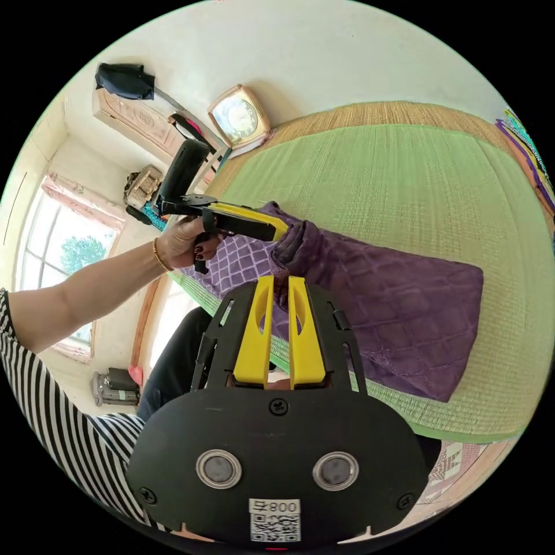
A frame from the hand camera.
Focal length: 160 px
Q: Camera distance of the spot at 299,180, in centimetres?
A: 33.6 cm
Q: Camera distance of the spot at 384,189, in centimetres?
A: 21.5 cm
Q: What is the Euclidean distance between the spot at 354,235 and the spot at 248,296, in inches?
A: 8.0 in
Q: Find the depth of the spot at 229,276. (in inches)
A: 12.1 in
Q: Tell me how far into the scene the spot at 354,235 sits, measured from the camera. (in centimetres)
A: 22.5 cm
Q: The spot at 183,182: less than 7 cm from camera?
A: no
